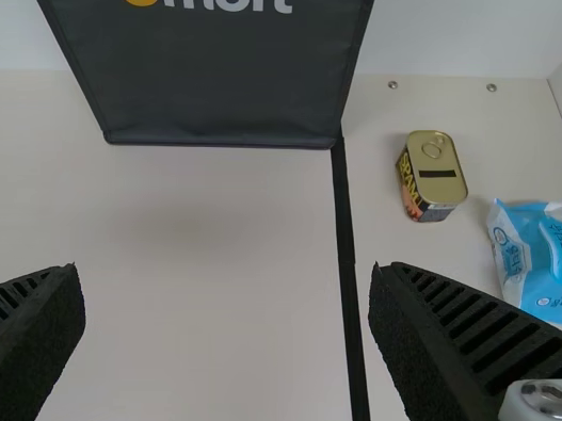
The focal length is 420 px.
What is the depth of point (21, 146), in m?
0.538
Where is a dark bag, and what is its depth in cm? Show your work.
Location: (214, 90)
Edge pixels: (73, 71), (353, 71)
Size in the image = 353 - 73 = 280 px
Physical size ≈ 29.7 cm
Distance = focal length * physical size / size in the image = 420 * 29.7 / 280 = 44.5 cm
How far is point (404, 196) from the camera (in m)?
0.497
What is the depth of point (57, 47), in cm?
56.7
